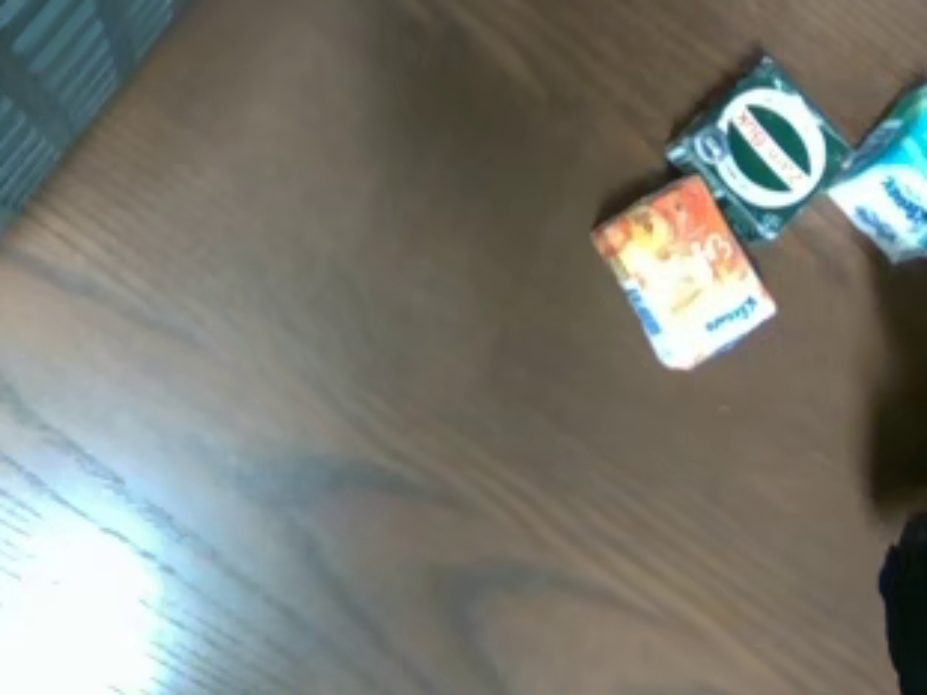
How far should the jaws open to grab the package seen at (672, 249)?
5 cm.
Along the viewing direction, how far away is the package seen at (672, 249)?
43 cm.
